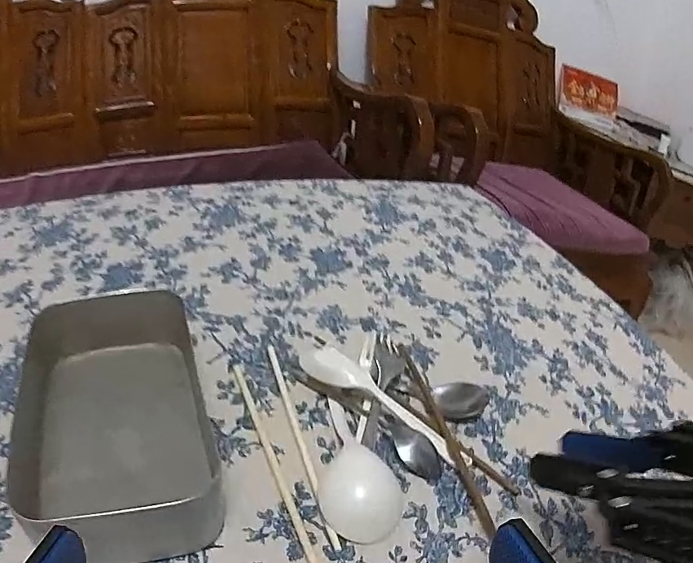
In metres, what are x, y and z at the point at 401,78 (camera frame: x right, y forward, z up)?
(0.182, 1.474, 0.640)

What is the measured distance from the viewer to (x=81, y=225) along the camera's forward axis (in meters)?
0.604

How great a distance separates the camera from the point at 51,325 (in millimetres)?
349

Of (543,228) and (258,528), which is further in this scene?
(543,228)

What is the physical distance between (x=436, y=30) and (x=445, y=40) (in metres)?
0.044

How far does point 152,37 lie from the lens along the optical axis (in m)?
1.201

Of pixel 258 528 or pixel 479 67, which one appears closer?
pixel 258 528

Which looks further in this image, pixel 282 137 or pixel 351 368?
pixel 282 137

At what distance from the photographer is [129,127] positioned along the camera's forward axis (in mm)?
1238

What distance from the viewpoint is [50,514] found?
0.244m

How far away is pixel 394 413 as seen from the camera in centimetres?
35.8

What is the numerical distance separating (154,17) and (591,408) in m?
1.367

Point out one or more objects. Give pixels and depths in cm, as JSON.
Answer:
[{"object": "empty metal tray", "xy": [112, 431], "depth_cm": 31.2}]

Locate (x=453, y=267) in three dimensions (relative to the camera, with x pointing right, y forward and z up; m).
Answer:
(0.130, 0.608, 0.020)

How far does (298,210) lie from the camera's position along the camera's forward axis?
700 mm

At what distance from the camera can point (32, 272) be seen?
1.615 feet

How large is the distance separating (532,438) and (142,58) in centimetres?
132.0

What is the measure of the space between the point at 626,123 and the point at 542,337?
5.441 ft
